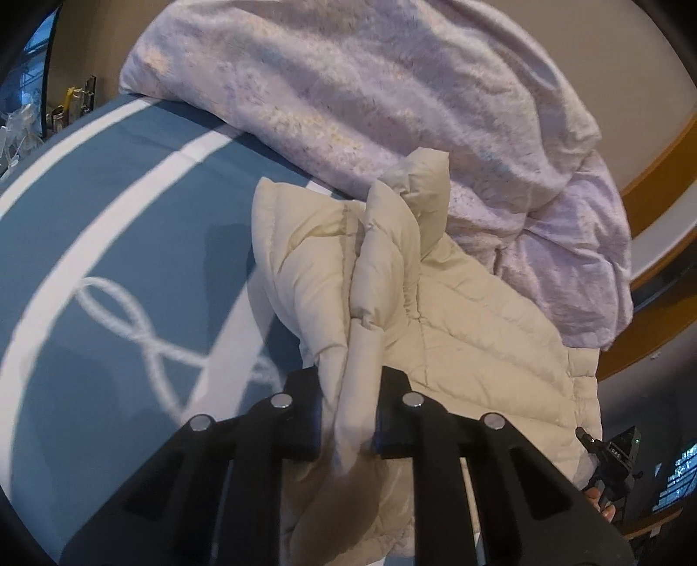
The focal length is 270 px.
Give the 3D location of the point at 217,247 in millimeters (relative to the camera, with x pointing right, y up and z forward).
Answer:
(-96, 27, 181)

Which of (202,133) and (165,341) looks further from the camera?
(202,133)

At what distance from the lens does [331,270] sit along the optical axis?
0.407 feet

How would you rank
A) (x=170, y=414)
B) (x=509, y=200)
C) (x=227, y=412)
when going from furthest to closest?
1. (x=509, y=200)
2. (x=227, y=412)
3. (x=170, y=414)

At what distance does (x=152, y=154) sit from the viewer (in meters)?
0.180

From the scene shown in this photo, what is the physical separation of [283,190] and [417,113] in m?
0.194

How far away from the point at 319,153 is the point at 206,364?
8.91 inches

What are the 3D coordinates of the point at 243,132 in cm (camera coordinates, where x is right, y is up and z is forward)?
(-12.4, 18.2, 26.5)

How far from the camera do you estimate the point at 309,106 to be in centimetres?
24.1

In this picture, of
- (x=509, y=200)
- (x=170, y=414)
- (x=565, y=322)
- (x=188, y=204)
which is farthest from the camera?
(x=565, y=322)

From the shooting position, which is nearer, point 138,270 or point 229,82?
point 138,270

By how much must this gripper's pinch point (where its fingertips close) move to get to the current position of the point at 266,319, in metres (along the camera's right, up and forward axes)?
(-0.055, 0.011, 0.046)

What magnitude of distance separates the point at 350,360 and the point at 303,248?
0.205ft

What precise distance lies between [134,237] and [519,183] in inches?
16.19

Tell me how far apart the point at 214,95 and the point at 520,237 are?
481 mm

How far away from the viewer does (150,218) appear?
0.157 m

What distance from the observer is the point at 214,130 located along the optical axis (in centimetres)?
24.0

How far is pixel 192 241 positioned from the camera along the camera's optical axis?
17.1 centimetres

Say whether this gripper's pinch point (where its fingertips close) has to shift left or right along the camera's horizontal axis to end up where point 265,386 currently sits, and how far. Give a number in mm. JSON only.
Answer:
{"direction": "left", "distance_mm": 50}

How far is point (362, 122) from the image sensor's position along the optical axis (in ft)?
0.838

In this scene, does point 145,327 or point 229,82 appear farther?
point 229,82

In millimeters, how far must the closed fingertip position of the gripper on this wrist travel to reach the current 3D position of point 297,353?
59

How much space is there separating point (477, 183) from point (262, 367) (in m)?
0.319

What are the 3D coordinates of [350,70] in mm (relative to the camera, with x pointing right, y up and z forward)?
(3, 227, 217)

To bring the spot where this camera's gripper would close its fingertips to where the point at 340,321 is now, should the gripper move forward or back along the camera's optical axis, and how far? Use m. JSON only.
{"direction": "back", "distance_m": 0.022}

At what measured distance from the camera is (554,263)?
35.6 centimetres

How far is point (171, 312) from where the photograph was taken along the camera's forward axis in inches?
5.53
